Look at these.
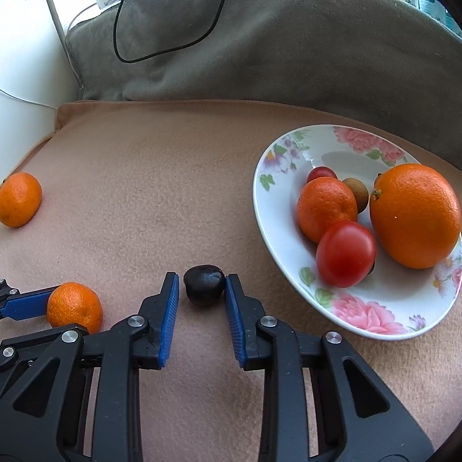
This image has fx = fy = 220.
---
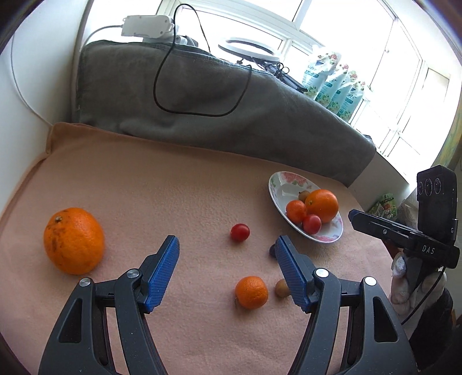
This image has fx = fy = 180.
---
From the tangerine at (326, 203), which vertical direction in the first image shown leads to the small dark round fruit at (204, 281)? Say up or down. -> down
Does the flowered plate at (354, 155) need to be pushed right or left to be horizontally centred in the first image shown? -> left
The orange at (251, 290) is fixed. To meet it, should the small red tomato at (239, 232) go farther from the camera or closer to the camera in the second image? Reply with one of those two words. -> closer
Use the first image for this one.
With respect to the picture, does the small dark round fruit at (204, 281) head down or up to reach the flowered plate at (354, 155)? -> up
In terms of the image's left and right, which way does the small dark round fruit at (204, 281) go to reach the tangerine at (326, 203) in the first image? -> right
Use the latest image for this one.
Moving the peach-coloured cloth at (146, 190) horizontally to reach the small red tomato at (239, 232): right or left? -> right
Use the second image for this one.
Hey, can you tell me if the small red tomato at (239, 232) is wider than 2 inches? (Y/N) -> N
